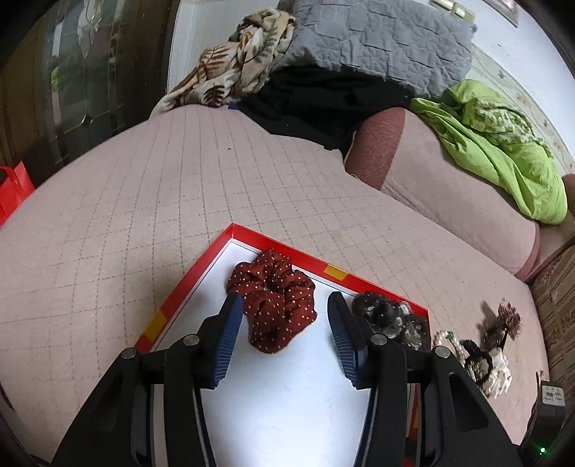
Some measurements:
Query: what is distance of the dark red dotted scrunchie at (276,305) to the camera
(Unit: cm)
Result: I'd say 18 centimetres.
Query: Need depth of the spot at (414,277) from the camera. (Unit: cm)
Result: 30 centimetres or so.
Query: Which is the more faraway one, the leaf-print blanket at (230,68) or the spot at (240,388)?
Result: Farther: the leaf-print blanket at (230,68)
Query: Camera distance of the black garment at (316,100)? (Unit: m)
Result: It's about 0.47 metres away.
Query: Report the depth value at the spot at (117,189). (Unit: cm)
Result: It's 27 centimetres away.
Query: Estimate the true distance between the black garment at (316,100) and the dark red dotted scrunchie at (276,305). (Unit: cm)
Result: Estimated: 51 centimetres.
